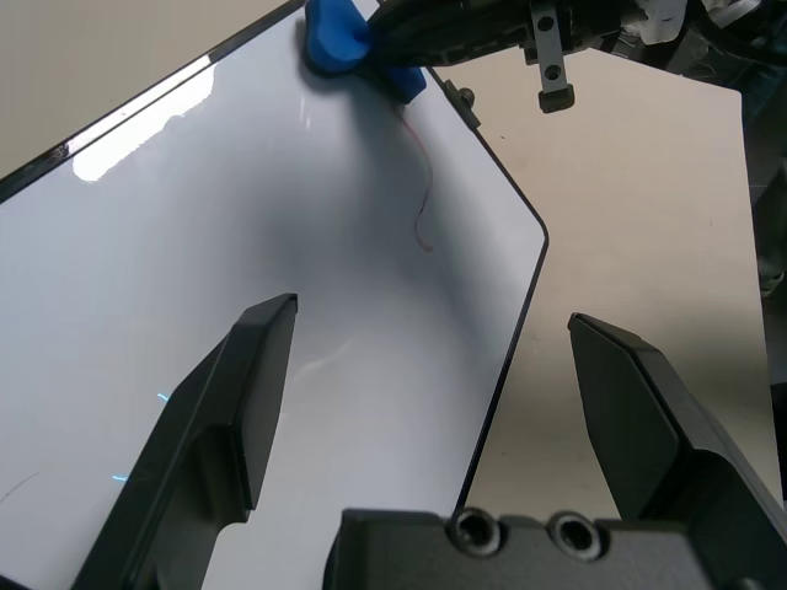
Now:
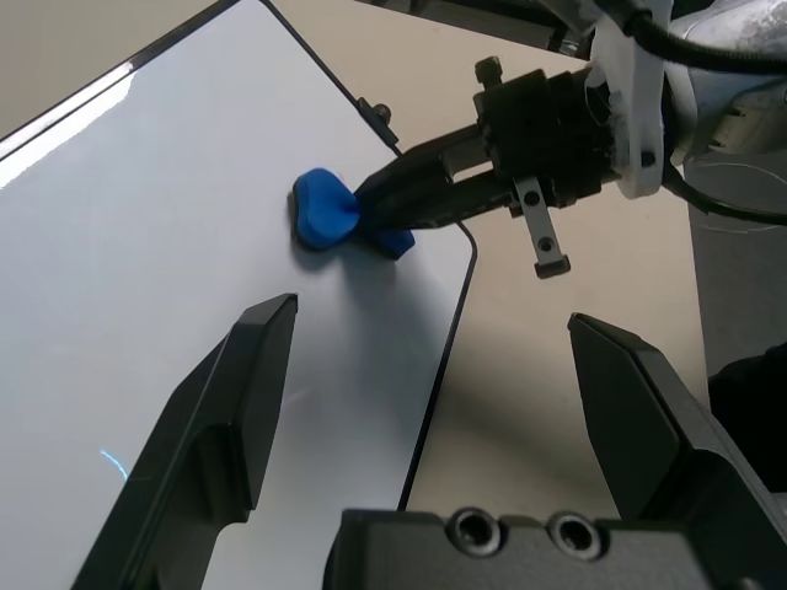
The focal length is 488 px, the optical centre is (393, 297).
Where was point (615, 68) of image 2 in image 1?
out of view
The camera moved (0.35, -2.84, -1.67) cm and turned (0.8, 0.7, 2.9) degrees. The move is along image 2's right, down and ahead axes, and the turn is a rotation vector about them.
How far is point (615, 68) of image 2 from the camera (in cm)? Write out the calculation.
Same point in image 1: out of view, so can't triangulate
Estimated depth ≈ 19.4 cm
